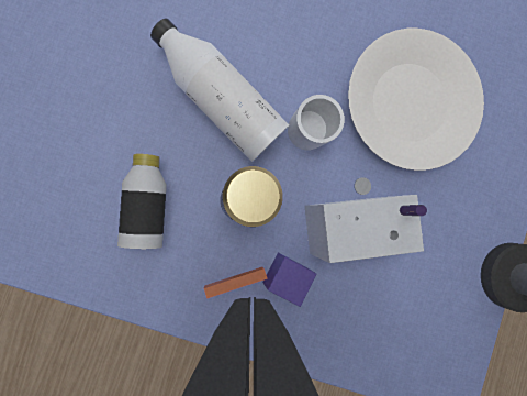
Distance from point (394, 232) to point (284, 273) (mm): 130
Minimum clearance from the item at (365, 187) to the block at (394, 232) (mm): 6
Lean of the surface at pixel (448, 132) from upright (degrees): 67
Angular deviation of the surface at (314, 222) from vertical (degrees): 0
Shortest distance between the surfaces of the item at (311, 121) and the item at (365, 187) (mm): 66
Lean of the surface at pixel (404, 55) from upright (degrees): 67
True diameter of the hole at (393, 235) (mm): 11
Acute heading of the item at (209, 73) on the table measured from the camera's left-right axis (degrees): 45
